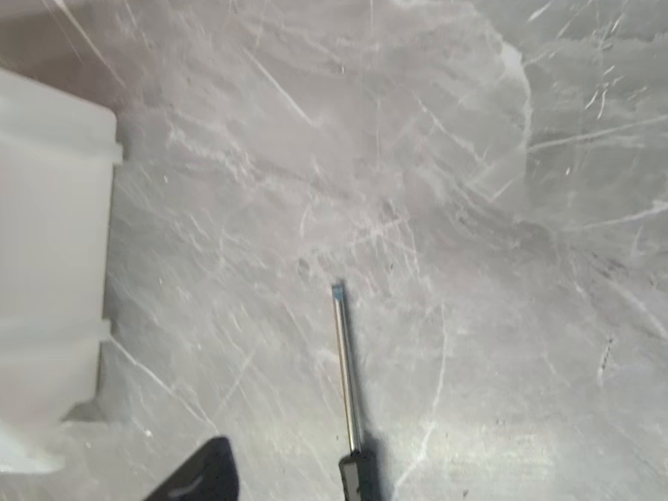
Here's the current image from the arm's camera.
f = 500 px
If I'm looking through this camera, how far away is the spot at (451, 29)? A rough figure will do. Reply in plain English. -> Roughly 24 centimeters from the viewpoint.
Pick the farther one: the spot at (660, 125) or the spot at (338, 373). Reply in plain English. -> That's the spot at (338, 373).
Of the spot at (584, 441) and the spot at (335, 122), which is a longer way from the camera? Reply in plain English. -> It's the spot at (335, 122).
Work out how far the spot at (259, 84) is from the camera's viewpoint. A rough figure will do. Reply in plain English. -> I'd estimate 29 centimeters.
